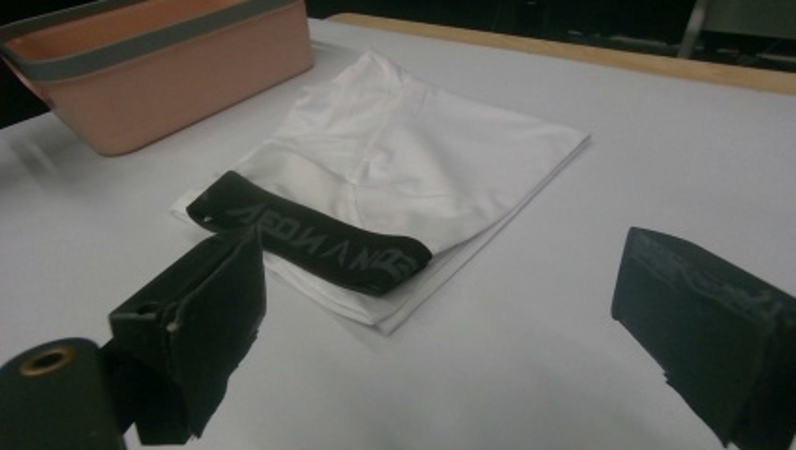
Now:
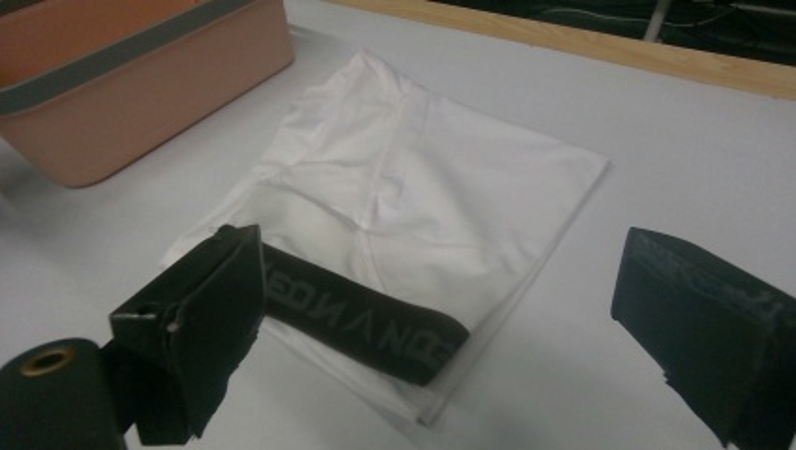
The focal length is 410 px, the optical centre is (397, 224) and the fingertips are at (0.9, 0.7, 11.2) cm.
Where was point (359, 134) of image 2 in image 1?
[360, 114]
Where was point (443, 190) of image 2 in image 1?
[429, 156]
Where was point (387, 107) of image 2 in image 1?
[387, 94]
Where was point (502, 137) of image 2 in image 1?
[490, 118]
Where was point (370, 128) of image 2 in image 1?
[370, 110]
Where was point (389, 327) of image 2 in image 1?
[361, 252]
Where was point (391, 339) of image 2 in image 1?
[361, 260]
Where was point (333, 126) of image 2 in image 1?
[337, 108]
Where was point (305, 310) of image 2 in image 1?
[288, 240]
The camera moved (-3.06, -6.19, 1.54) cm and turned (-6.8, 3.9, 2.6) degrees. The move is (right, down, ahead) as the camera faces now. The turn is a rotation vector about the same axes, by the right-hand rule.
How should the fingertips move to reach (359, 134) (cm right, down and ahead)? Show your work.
Match in image 1: (360, 114)
Lens distortion: small
With the camera's turn undone = (360, 114) rotated by (6.8, -3.9, -2.6) degrees = (323, 61)
Shift in y = 61 - 134 = -73 px
Pixels from centre = 61 - 224 = -163 px
Depth = (focal length · move down - pixels from centre · move ahead) / shift = (410 · (-6.19) - (-163) · 1.54) / (-73) = (-2537.9 - (-251.02)) / (-73) = -2286.88 / (-73) = 31.3 cm
Right of the camera = (x - centre x) · depth / focal length = (359 - 397) · 31.3 / 410 = -2.9 cm
Down from the camera = (y - centre y) · depth / focal length = (134 - 224) · 31.3 / 410 = -6.9 cm
Offset = (right, down, depth) - fingertips = (-2.9, -6.9, 31.3) - (0.9, 0.7, 11.2) = (-3.8, -7.6, 20.1) cm
Between the fingers? no
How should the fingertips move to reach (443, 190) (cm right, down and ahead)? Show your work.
Match in image 1: (429, 156)
Lens distortion: small
With the camera's turn undone = (429, 156) rotated by (6.8, -3.9, -2.6) degrees = (397, 104)
Shift in y = 104 - 190 = -86 px
Pixels from centre = 104 - 224 = -120 px
Depth = (focal length · move down - pixels from centre · move ahead) / shift = (410 · (-6.19) - (-120) · 1.54) / (-86) = (-2537.9 - (-184.8)) / (-86) = -2353.1 / (-86) = 27.4 cm
Right of the camera = (x - centre x) · depth / focal length = (443 - 397) · 27.4 / 410 = 3.1 cm
Down from the camera = (y - centre y) · depth / focal length = (190 - 224) · 27.4 / 410 = -2.3 cm
Offset = (right, down, depth) - fingertips = (3.1, -2.3, 27.4) - (0.9, 0.7, 11.2) = (2.2, -3.0, 16.2) cm
Between the fingers? no
